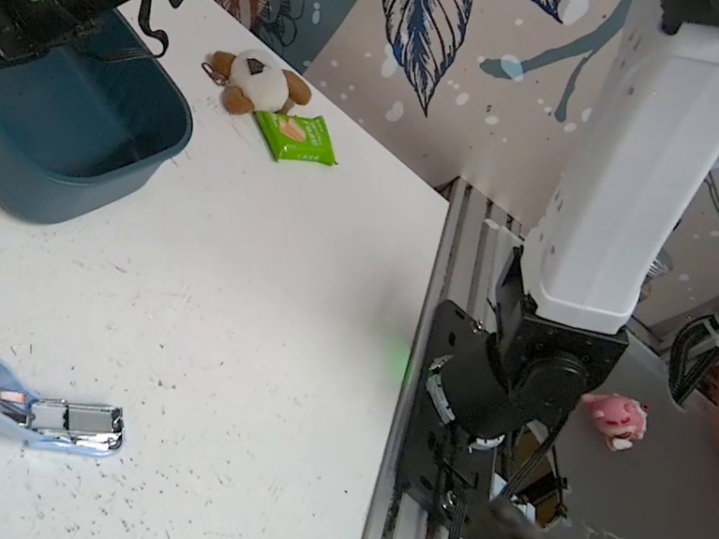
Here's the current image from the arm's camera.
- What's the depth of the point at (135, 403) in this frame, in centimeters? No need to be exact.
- 39 cm
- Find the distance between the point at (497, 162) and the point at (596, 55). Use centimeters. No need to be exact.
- 15 cm
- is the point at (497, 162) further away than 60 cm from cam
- yes
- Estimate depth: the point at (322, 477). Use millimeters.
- 464 mm
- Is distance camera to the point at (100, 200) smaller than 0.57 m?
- yes
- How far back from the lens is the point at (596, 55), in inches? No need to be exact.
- 28 in
